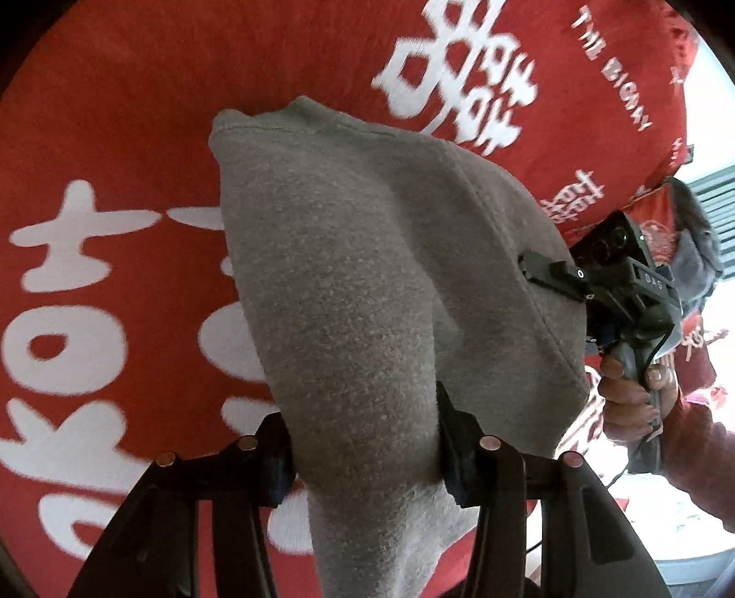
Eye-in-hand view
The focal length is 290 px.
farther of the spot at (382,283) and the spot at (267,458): the spot at (382,283)
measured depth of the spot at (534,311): 0.13m
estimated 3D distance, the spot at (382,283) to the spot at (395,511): 0.08m
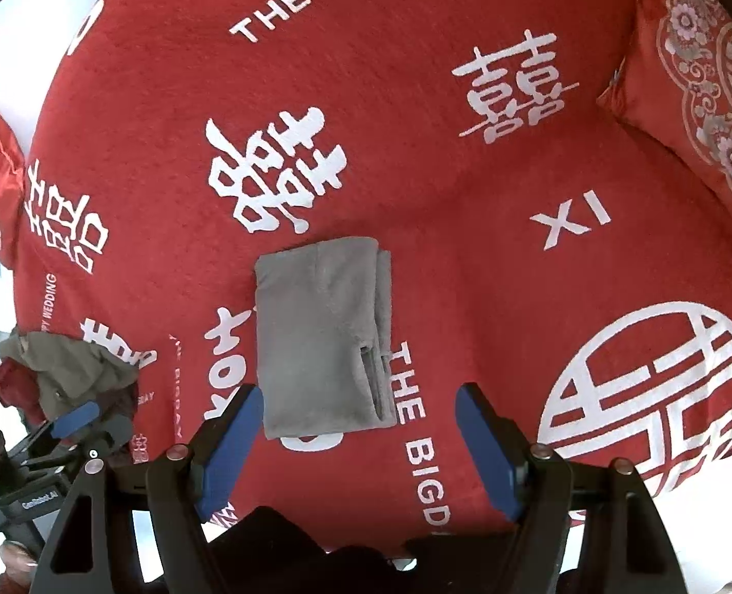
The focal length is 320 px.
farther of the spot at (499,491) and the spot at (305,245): the spot at (305,245)
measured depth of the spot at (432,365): 0.38m
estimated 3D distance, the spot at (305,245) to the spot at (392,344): 0.21m
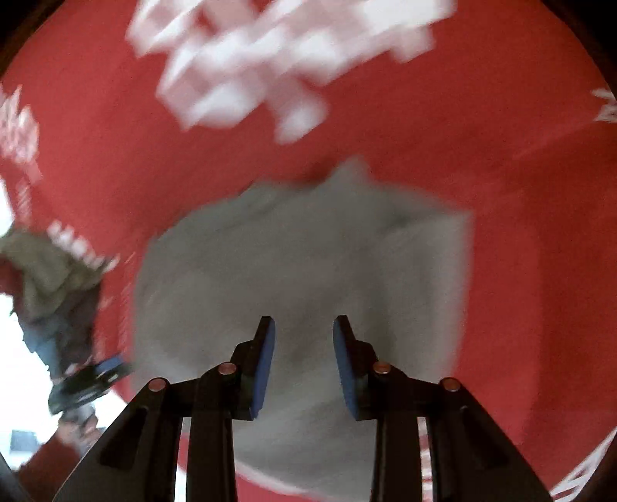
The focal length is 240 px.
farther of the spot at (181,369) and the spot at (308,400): the spot at (181,369)
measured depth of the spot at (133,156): 0.19m
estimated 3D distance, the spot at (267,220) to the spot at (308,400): 0.17m
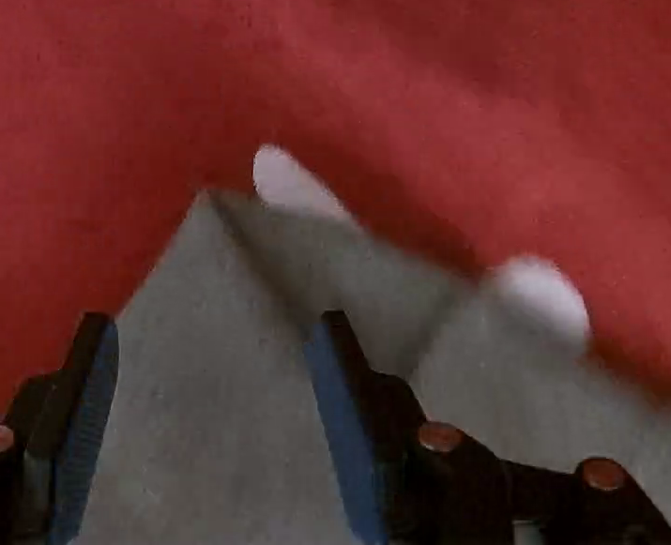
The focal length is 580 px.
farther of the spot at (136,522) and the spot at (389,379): the spot at (136,522)
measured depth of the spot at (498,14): 0.09m
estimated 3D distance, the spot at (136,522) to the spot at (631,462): 0.13m
